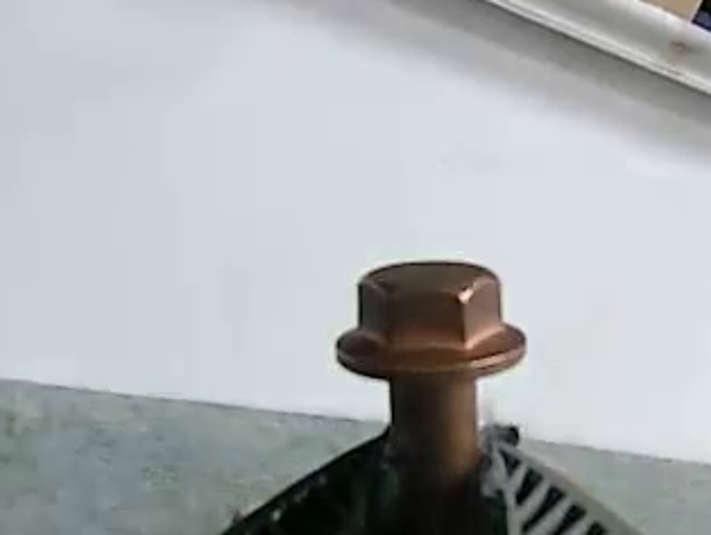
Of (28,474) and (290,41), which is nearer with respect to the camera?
(28,474)

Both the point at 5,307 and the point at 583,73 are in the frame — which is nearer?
the point at 5,307

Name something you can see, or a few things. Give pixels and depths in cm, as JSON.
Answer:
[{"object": "white wall", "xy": [55, 164], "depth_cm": 46.1}, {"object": "copper bolt", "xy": [433, 461], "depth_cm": 12.1}]

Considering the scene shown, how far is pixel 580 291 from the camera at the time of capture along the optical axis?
61.2 cm

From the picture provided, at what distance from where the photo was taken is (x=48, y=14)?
17.22 inches

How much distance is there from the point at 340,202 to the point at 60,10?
0.16 metres

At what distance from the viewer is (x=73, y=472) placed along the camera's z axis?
0.43 meters

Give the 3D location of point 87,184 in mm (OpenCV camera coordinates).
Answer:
(-119, -36, 470)

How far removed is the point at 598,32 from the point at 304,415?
257 mm

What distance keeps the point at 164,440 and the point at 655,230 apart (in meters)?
0.32

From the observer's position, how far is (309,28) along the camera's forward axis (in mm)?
483

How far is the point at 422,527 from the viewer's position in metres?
0.12

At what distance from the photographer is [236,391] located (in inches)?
21.32

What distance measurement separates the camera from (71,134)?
459 millimetres

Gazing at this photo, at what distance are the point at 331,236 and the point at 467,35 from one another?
0.401 feet

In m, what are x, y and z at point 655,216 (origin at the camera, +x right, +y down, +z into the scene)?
(0.183, -0.031, 0.612)

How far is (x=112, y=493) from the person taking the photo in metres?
0.43

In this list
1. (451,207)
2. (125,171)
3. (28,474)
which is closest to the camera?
(28,474)
